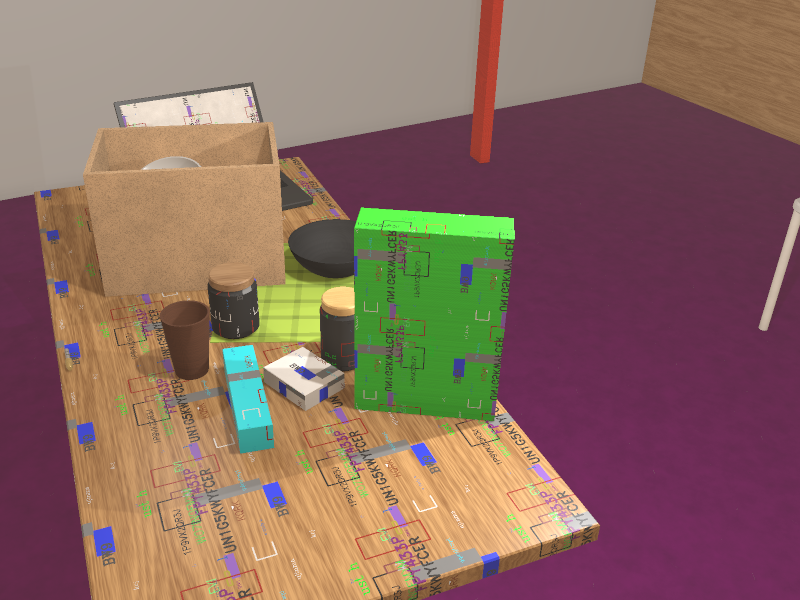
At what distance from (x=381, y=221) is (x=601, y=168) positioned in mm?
3066

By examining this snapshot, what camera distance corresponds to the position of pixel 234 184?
4.442 ft

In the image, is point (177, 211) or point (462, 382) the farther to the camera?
point (177, 211)

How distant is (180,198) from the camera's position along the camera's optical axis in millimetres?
1350

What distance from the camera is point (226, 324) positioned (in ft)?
4.268

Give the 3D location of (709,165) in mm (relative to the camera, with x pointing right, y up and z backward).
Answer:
(1455, 632, -3987)

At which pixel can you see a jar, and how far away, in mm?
(337, 327), 1213 mm

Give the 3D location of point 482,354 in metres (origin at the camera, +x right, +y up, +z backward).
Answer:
(0.109, -0.072, -1.116)

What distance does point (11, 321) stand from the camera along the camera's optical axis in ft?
8.935

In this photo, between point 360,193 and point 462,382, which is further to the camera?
point 360,193

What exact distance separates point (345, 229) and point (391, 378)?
0.483 m

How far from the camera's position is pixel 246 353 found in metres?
1.223

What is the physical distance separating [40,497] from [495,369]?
143.9cm

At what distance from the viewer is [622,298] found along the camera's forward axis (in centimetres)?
294.6

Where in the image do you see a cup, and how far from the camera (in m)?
[187,337], 1.185 m

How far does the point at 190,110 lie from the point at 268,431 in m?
0.951

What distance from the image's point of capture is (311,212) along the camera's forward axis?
1.710 m

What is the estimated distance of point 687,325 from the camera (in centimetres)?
281.1
